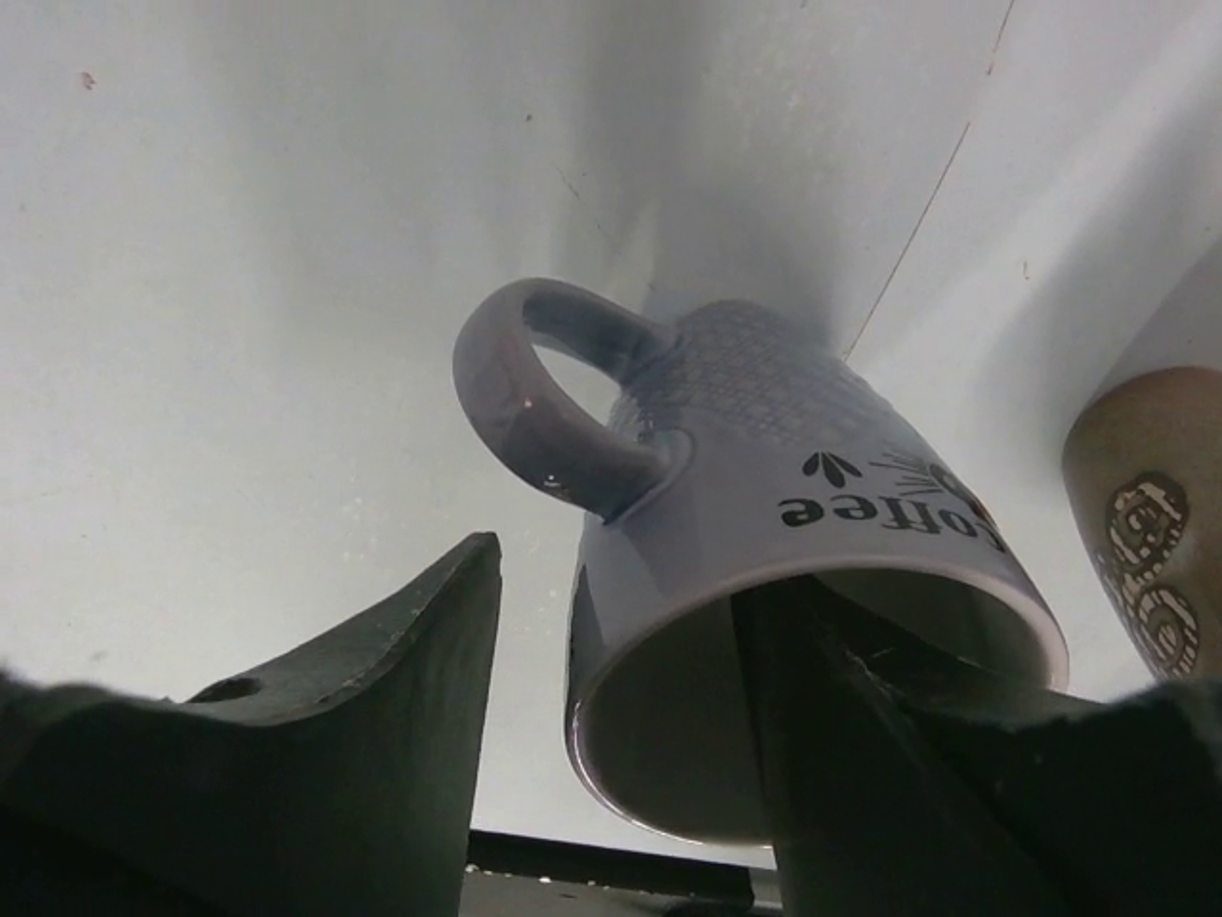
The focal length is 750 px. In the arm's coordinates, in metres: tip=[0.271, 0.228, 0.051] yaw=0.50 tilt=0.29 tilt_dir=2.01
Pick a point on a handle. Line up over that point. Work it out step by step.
Handle: at (587, 467)
Spot straight below the gripper: (613, 548)
Gap right in the image ≈ -0.003 m
Gap up in the image ≈ 0.042 m
Image right, in the arm's axes = (cos(yaw), sin(yaw)) = (cos(0.50), sin(0.50)) = (0.878, 0.479)
Image up, in the arm's axes = (-sin(yaw), cos(yaw)) = (-0.479, 0.878)
Move = gap right · image right + gap up · image up = -0.003 · (0.878, 0.479) + 0.042 · (-0.479, 0.878) = (-0.023, 0.035) m
Goal = tip + move = (0.271, 0.228) + (-0.023, 0.035) = (0.248, 0.263) m
Distance to move = √((-0.023)² + 0.035²) = 0.042 m
Lined up before moving (within 0.02 m)? 0.042 ≥ 0.02, so no
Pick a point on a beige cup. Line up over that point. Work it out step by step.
Beige cup: at (1142, 449)
Spot straight below the gripper: (613, 548)
Gap right in the image ≈ 0.113 m
Gap up in the image ≈ 0.011 m
Image right, in the arm's axes = (cos(yaw), sin(yaw)) = (cos(0.50), sin(0.50)) = (0.878, 0.479)
Image up, in the arm's axes = (-sin(yaw), cos(yaw)) = (-0.479, 0.878)
Move = gap right · image right + gap up · image up = 0.113 · (0.878, 0.479) + 0.011 · (-0.479, 0.878) = (0.094, 0.064) m
Goal = tip + move = (0.271, 0.228) + (0.094, 0.064) = (0.365, 0.292) m
Distance to move = √(0.094² + 0.064²) = 0.114 m
Lined up before moving (within 0.02 m)? 0.114 ≥ 0.02, so no
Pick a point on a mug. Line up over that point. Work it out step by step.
Mug: at (749, 467)
Spot straight below the gripper: (613, 548)
Gap right in the image ≈ 0.018 m
Gap up in the image ≈ 0.041 m
Image right, in the arm's axes = (cos(yaw), sin(yaw)) = (cos(0.50), sin(0.50)) = (0.878, 0.479)
Image up, in the arm's axes = (-sin(yaw), cos(yaw)) = (-0.479, 0.878)
Move = gap right · image right + gap up · image up = 0.018 · (0.878, 0.479) + 0.041 · (-0.479, 0.878) = (-0.004, 0.045) m
Goal = tip + move = (0.271, 0.228) + (-0.004, 0.045) = (0.267, 0.273) m
Distance to move = √((-0.004)² + 0.045²) = 0.045 m
Lined up before moving (within 0.02 m)? 0.045 ≥ 0.02, so no
